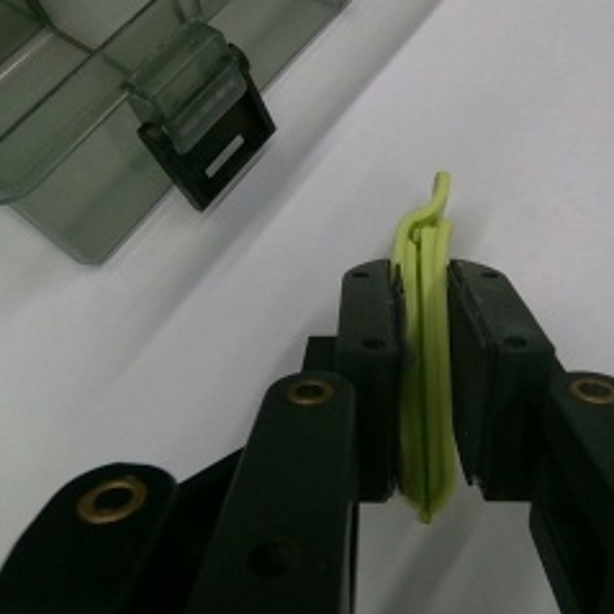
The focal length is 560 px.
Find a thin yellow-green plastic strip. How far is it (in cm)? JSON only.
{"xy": [422, 237], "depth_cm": 9.7}
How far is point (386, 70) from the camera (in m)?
0.144
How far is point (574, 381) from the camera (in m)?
0.075
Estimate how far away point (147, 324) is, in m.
0.119
